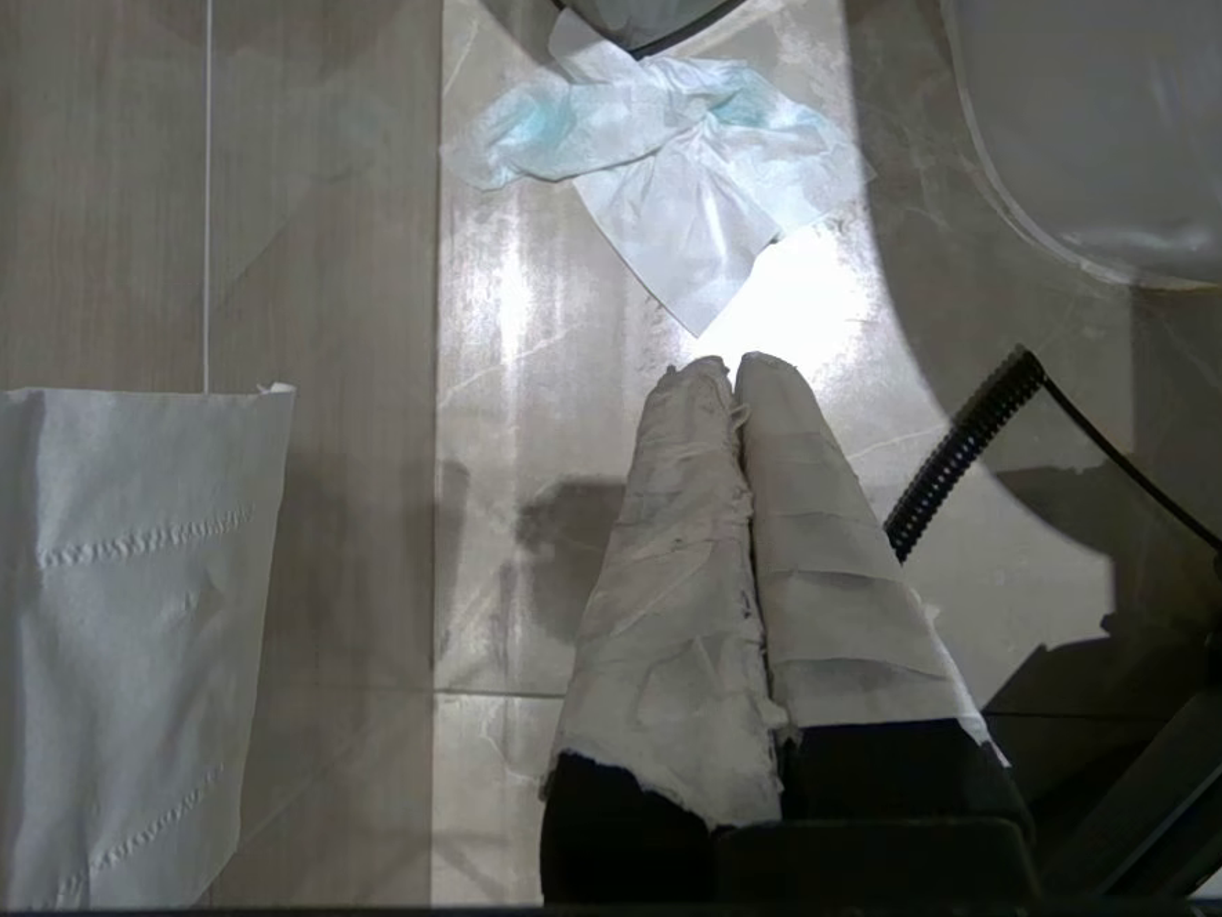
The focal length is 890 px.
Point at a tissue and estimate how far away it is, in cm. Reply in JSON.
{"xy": [707, 166], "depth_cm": 59.1}
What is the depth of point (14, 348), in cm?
24.1
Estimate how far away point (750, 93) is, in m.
0.588
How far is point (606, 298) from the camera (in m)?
0.601
